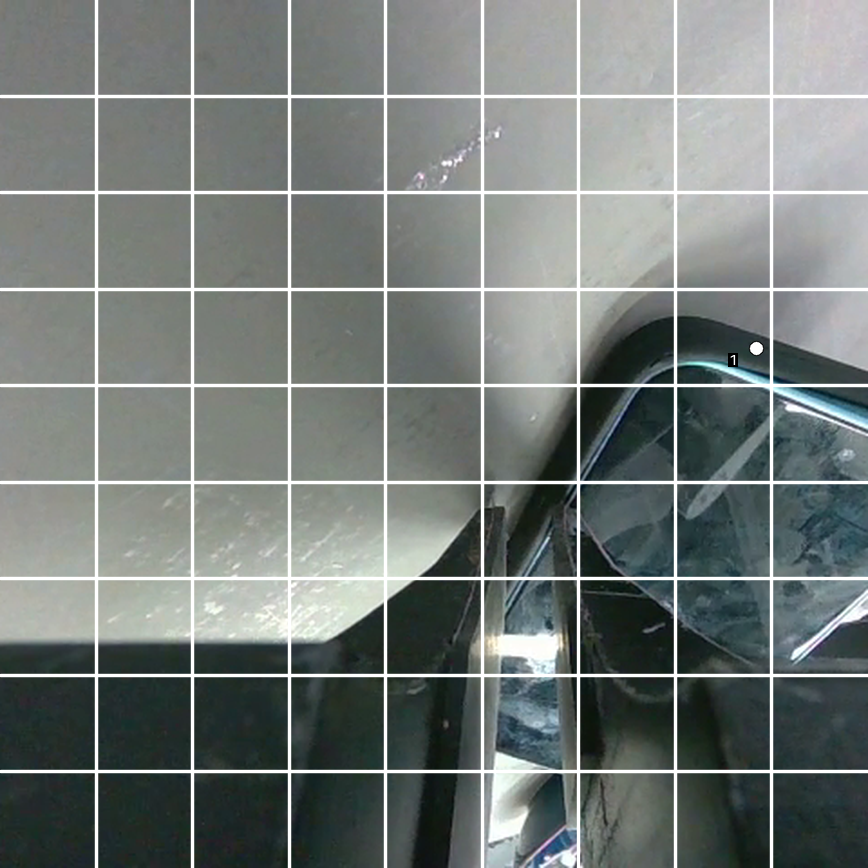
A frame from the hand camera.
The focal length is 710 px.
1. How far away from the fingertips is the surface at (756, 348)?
5.9 cm, roughly.
